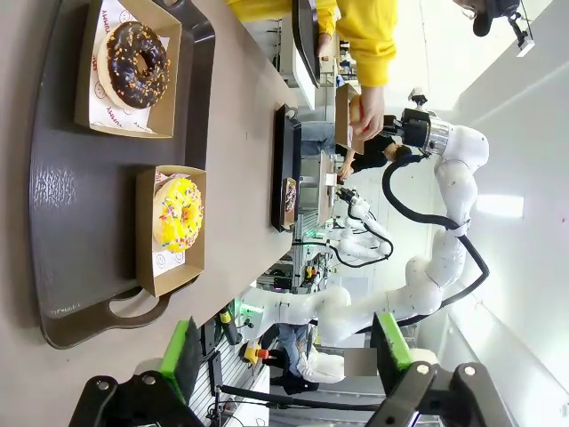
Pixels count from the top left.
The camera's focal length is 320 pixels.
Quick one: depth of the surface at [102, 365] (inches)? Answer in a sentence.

In this image, the depth of the surface at [102, 365] is roughly 11.1 inches.

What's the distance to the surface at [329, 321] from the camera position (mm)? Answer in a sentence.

The camera sees the surface at [329, 321] at a depth of 1038 millimetres.

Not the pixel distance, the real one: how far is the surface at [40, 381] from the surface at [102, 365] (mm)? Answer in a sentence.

Going straight from the surface at [40, 381] to the surface at [102, 365] covers 88 millimetres.

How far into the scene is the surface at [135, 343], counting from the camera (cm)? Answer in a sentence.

The surface at [135, 343] is at a depth of 34.2 centimetres.

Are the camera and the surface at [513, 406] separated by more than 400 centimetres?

no

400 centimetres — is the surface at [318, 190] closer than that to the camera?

yes

